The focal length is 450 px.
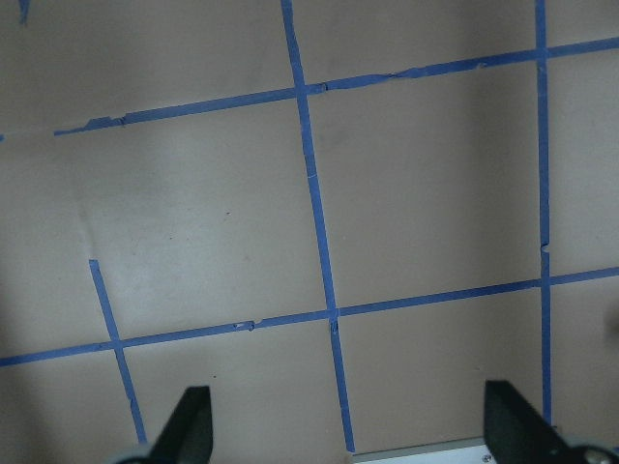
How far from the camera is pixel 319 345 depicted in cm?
51.1

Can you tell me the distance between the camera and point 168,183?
46.4cm

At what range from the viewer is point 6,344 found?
50.8 centimetres

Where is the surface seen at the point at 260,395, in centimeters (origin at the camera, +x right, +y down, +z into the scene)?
(-6.0, 19.2, 52.7)

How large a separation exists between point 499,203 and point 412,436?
0.30 meters

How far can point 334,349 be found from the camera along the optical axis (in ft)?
1.68

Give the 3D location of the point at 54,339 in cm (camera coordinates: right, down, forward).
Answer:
(-29.0, 12.2, 50.7)

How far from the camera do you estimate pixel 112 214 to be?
471mm

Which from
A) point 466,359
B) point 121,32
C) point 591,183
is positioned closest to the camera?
point 121,32

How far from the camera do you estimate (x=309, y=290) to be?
0.49 metres

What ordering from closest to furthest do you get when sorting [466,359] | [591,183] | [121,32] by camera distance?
[121,32] < [591,183] < [466,359]

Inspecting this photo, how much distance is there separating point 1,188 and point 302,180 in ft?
1.02

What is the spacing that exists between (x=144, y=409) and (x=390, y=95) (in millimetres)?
449

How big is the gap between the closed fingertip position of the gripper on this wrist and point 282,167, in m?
0.33

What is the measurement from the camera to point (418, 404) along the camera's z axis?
53.2cm

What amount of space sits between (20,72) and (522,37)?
48.8cm

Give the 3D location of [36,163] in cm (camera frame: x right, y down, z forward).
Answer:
(-28.1, -7.0, 45.8)

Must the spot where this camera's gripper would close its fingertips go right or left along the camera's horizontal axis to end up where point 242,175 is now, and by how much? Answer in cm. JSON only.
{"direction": "left", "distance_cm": 8.3}

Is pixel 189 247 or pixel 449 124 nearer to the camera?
pixel 449 124

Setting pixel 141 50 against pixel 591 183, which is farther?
pixel 591 183

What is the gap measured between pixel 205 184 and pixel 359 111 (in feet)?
0.57

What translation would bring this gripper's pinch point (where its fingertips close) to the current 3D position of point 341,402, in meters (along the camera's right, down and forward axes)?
(0.024, 0.144, 0.370)

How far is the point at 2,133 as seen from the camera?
45.0cm

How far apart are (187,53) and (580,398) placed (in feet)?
1.92

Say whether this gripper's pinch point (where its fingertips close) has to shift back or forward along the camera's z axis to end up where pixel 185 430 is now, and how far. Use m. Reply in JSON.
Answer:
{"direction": "back", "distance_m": 0.042}

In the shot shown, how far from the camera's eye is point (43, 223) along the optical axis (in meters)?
0.47
